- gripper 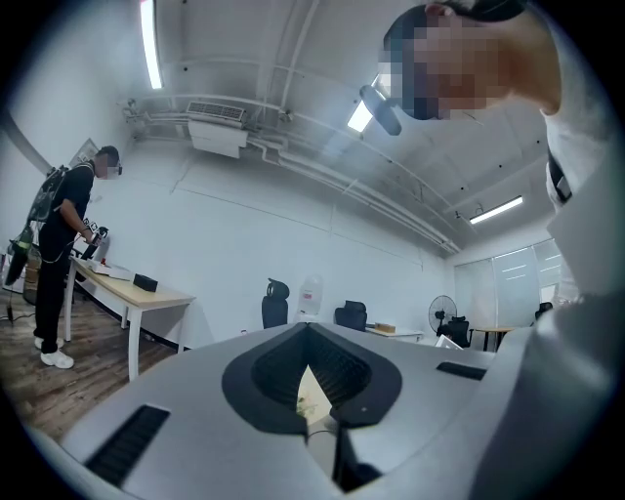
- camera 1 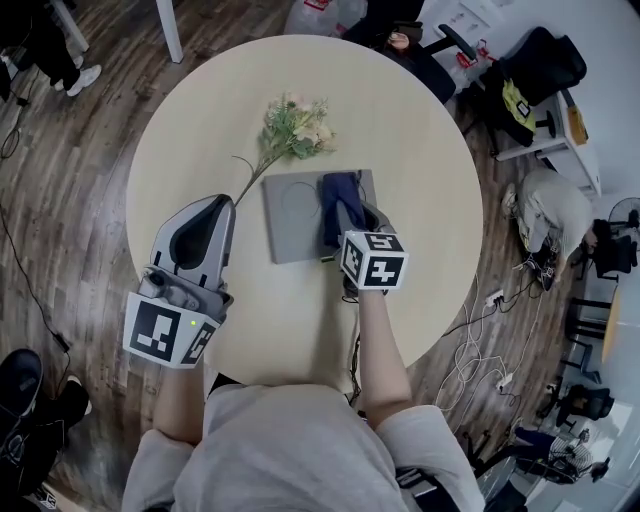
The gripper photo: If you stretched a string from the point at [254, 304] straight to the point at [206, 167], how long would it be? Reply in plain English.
233 centimeters
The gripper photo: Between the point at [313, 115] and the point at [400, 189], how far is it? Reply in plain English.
Estimated: 240 centimeters.
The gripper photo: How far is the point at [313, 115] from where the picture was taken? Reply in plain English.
182 centimeters or so.
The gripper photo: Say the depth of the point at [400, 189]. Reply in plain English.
I'd say 293 centimeters.
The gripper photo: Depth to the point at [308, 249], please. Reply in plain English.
About 218 centimeters from the camera.
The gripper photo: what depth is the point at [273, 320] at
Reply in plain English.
Somewhere near 104 centimeters.
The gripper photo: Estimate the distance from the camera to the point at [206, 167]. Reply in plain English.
It's about 197 centimeters away.
